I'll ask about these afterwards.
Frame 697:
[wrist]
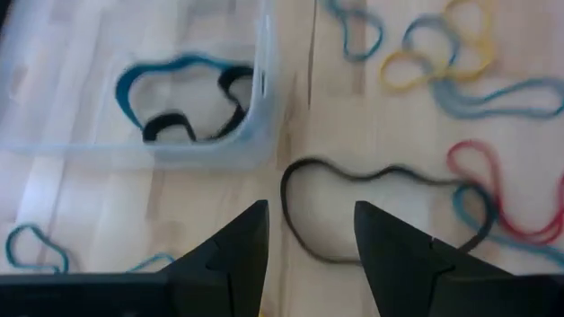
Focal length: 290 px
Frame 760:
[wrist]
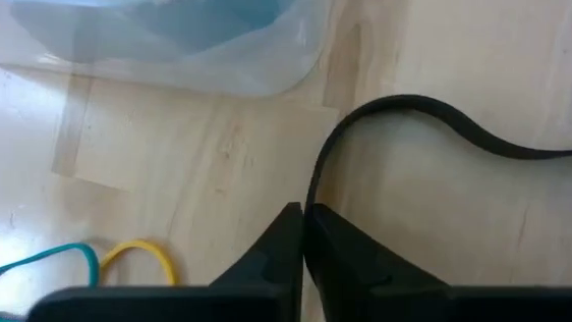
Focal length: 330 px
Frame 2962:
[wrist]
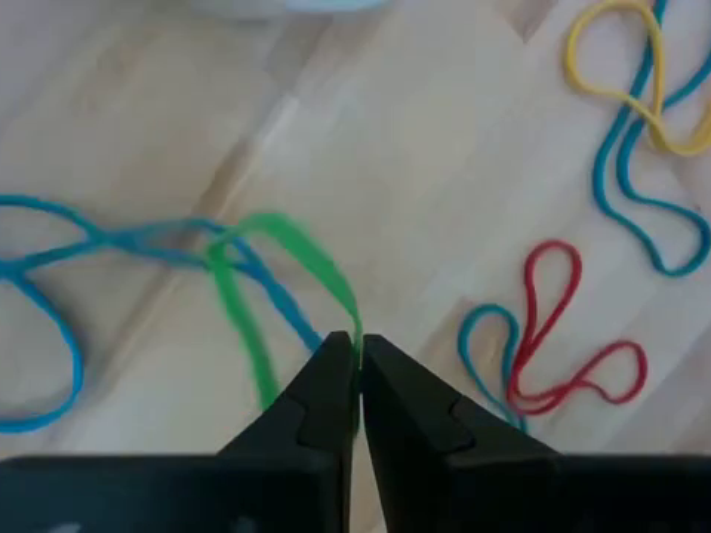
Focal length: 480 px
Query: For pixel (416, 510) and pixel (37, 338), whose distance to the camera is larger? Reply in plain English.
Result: Of the two, pixel (416, 510) and pixel (37, 338), the farther is pixel (37, 338).
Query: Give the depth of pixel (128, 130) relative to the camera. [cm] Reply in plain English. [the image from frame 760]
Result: In camera coordinates, pixel (128, 130) has a depth of 13.1 cm.
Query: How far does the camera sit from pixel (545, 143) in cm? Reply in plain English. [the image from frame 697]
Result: Looking through the camera, pixel (545, 143) is about 19.7 cm away.
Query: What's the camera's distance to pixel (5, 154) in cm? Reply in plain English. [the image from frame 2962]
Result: From the lens, pixel (5, 154) is about 12.2 cm away.
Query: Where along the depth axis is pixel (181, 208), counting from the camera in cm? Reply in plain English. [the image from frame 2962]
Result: From the lens, pixel (181, 208) is about 14.4 cm away.
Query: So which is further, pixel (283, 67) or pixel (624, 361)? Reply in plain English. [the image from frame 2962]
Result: Of pixel (283, 67) and pixel (624, 361), the more remote from the camera is pixel (624, 361).
